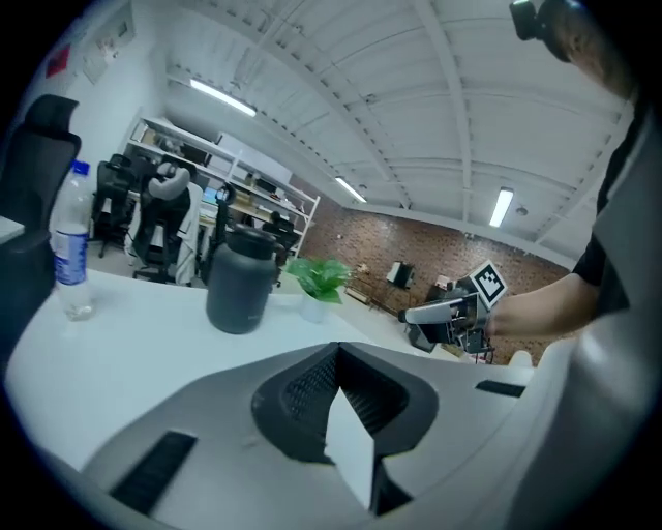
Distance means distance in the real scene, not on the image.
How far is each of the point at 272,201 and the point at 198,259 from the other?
1.927 m

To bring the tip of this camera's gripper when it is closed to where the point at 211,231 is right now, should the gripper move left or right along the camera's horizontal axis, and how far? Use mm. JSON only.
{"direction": "left", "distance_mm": 1561}

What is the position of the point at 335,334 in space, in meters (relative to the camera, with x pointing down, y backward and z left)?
(0.232, -0.464, -0.006)

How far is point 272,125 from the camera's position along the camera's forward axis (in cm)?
245.1

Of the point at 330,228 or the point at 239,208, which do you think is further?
the point at 330,228

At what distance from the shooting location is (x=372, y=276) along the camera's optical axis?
4.131 meters

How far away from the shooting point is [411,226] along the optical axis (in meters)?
3.831

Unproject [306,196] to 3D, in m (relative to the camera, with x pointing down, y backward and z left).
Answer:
(-1.516, -3.439, 0.625)

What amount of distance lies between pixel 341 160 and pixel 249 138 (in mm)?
2171

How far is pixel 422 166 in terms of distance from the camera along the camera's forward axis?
7.569 ft

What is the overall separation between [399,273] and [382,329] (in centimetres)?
108.9

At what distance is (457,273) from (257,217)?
14.321ft

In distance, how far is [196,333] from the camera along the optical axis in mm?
228

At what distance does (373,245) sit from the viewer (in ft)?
14.212

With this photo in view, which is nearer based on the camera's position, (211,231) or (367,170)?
(211,231)

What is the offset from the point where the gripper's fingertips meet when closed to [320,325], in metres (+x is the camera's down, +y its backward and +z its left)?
(0.155, -0.372, 0.052)

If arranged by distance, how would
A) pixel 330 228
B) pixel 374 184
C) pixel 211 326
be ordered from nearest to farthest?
pixel 211 326, pixel 374 184, pixel 330 228

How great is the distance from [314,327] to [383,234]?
164.21 inches

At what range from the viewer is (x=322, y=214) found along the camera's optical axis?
586.8 cm

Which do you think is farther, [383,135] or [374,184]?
[374,184]

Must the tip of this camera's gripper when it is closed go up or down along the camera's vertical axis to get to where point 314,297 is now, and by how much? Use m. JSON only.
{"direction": "down", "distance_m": 0.057}

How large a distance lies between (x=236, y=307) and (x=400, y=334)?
3129 millimetres

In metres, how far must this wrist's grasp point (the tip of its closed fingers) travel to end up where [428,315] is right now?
0.190

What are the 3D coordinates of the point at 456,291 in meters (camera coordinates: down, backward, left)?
(0.056, -0.245, -0.230)

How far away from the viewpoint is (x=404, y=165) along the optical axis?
8.196 ft

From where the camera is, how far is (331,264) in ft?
1.397

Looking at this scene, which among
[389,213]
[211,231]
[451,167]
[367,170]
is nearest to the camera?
[211,231]
